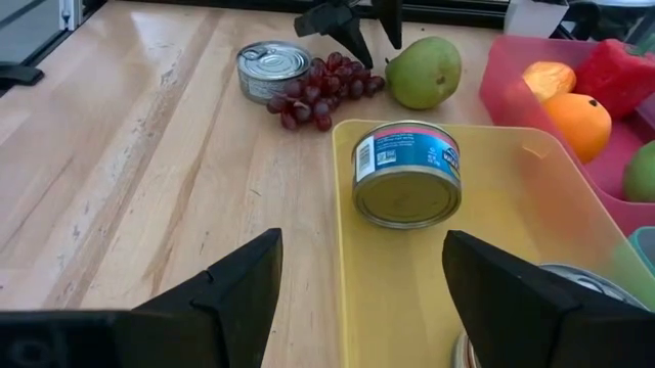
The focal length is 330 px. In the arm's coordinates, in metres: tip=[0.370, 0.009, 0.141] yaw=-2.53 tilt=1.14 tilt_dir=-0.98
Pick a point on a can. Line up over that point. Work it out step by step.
Can: pixel (405, 153)
Spot straight below the gripper: below the image
Gap right in the image ≈ 0.043 m
Gap up in the image ≈ 0.110 m
Image right, in the arm's axes = (cos(yaw), sin(yaw)) = (cos(-2.53), sin(-2.53)) = (-0.819, -0.574)
Image up, in the arm's axes = (-sin(yaw), cos(yaw)) = (0.574, -0.819)
Move = gap right × image right + gap up × image up = 0.043 × (-0.819, -0.574) + 0.110 × (0.574, -0.819) = (0.028, -0.115) m
Target = tip + move = (0.370, 0.009) + (0.028, -0.115) = (0.398, -0.106) m
Distance to move = √(0.028² + (-0.115)²) = 0.118 m
Lined up to begin with (within 0.02 m)? 0.118 ≥ 0.02, so no
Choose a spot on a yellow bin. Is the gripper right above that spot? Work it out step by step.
Yellow bin: pixel (530, 210)
Spot straight below the gripper: below the image
Gap right in the image ≈ 0.172 m
Gap up in the image ≈ 0.126 m
Image right, in the arm's axes = (cos(yaw), sin(yaw)) = (cos(-2.53), sin(-2.53)) = (-0.819, -0.574)
Image up, in the arm's axes = (-sin(yaw), cos(yaw)) = (0.574, -0.819)
Move = gap right × image right + gap up × image up = 0.172 × (-0.819, -0.574) + 0.126 × (0.574, -0.819) = (-0.069, -0.202) m
Target = tip + move = (0.370, 0.009) + (-0.069, -0.202) = (0.301, -0.193) m
Distance to move = √((-0.069)² + (-0.202)²) = 0.213 m
Lined up (within 0.02 m)? 0.213 ≥ 0.02, so no
